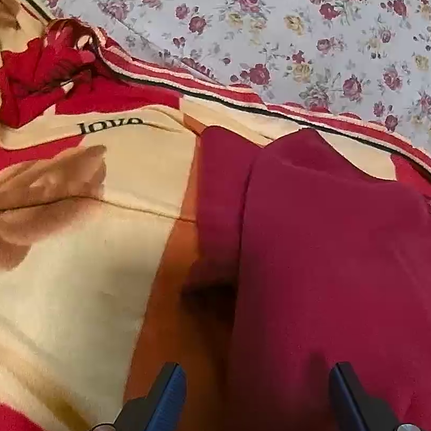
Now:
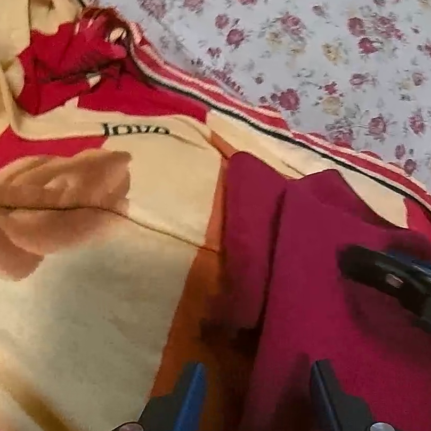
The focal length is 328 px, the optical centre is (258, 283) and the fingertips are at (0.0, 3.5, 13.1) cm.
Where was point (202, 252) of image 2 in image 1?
[178, 223]
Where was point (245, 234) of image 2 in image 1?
[218, 201]
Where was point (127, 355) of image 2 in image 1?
[110, 325]
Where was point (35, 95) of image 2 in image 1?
[14, 109]
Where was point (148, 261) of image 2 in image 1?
[126, 237]
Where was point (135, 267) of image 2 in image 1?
[114, 244]
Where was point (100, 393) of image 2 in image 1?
[88, 362]
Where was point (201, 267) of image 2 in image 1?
[177, 237]
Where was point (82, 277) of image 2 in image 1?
[66, 259]
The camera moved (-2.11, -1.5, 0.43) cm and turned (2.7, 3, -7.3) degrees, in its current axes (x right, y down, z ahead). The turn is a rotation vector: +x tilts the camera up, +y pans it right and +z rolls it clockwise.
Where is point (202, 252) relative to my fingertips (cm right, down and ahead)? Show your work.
In image 1: (178, 223)
Lens distortion: too large to triangulate
Depth ≈ 18.2 cm
Right of the camera = (x - centre x) * depth / focal length = (202 - 258) * 18.2 / 328 = -3.1 cm
Down from the camera = (y - centre y) * depth / focal length = (252 - 283) * 18.2 / 328 = -1.7 cm
From the fingertips = (right, down, depth) - fingertips = (-3.1, -1.7, 18.2) - (0.0, 3.5, 13.1) = (-3.1, -5.2, 5.1) cm
Is that point where the fingertips would close? no
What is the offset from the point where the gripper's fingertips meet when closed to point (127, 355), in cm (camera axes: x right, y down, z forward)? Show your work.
In image 1: (110, 325)
Lens distortion: too large to triangulate
Depth ≈ 12.9 cm
Right of the camera ≈ -5.5 cm
Down from the camera ≈ 3.0 cm
From the fingertips = (right, down, depth) - fingertips = (-5.5, 3.0, 12.9) - (0.0, 3.5, 13.1) = (-5.5, -0.5, -0.2) cm
Is that point where the fingertips would close? no
